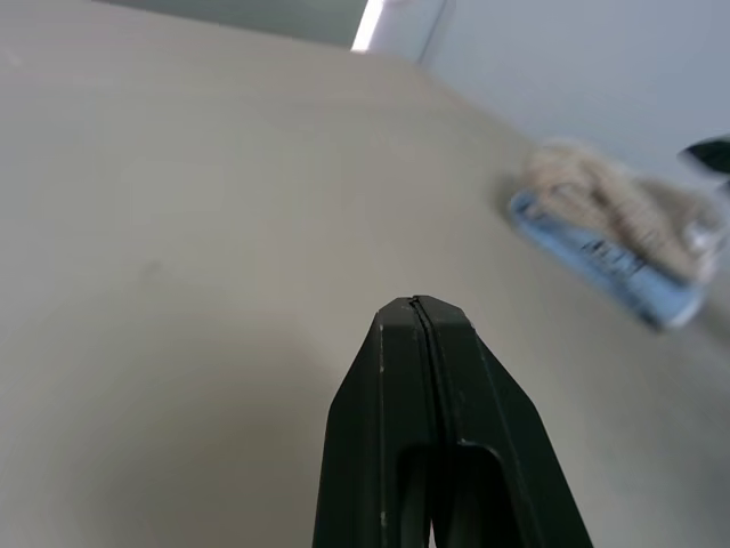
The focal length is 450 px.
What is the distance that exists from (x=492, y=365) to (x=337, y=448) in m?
0.026

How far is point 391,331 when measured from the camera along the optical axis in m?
0.074

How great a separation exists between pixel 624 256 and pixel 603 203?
49 millimetres

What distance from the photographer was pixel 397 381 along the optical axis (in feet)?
0.211

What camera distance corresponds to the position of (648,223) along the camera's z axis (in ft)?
1.245

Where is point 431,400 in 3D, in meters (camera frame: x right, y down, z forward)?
(0.009, 0.018, 0.064)

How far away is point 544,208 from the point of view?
40.4 centimetres

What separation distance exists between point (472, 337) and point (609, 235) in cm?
37.4

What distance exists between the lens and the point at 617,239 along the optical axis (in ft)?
1.280

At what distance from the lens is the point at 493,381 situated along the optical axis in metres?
0.066

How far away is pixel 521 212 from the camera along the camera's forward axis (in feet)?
1.377

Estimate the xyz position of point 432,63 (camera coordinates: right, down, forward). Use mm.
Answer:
(134, -434, 923)

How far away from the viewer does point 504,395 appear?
65 millimetres

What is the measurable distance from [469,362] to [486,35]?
3.011ft

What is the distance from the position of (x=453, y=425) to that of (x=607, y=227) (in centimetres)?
39.3

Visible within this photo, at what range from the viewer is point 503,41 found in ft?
2.688

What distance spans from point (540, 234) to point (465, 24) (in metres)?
0.625

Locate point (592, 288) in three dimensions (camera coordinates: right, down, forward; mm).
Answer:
(210, 13, 419)
